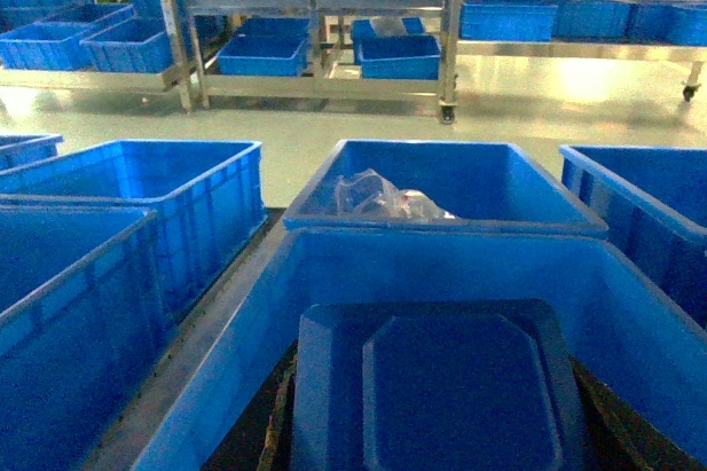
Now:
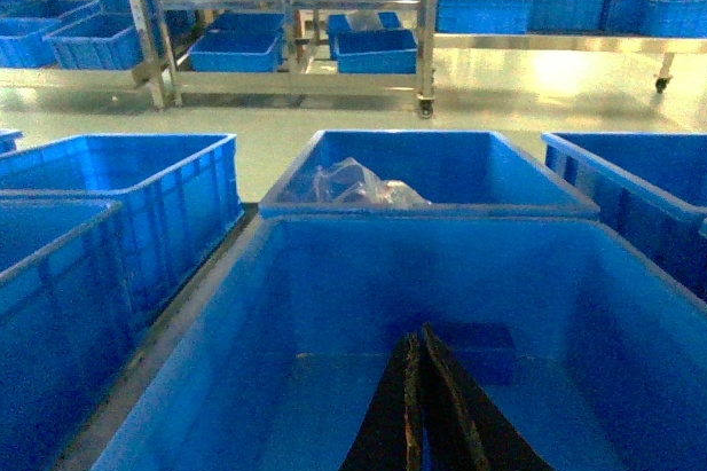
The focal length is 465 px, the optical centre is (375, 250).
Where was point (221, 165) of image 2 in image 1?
[247, 172]
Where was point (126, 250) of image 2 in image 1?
[159, 254]
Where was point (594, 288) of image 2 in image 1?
[599, 305]
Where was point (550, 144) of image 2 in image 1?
[567, 158]
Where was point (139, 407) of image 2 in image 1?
[179, 404]
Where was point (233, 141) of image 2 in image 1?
[259, 149]
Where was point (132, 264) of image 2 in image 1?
[164, 267]
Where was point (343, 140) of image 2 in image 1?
[364, 149]
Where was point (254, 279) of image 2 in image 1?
[279, 288]
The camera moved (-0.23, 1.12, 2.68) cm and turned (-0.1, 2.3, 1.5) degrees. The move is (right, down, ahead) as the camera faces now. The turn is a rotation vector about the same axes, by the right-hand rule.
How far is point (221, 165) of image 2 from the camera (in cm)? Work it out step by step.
Match in image 1: (247, 172)
Lens distortion: small
With the camera's turn undone = (247, 172) rotated by (0.1, -2.3, -1.5) degrees = (225, 174)
Disparity in y = 174 − 165 = 9 px, too small to triangulate
Depth ≈ 81.7 cm
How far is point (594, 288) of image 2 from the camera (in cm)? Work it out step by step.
Match in image 1: (599, 305)
Lens distortion: small
With the camera's turn undone = (599, 305) rotated by (0.1, -2.3, -1.5) degrees = (578, 298)
Disparity in x = 578 − 594 = -16 px
Pixels from centre = 578 − 375 = 203 px
Depth = (focal length × move right − pixels from centre × move ahead) ÷ disparity = (465 × (-0.23) − 203 × 2.68) ÷ (-16) = (-106.95 − 544.04) ÷ (-16) = -650.99 ÷ (-16) = 40.7 cm
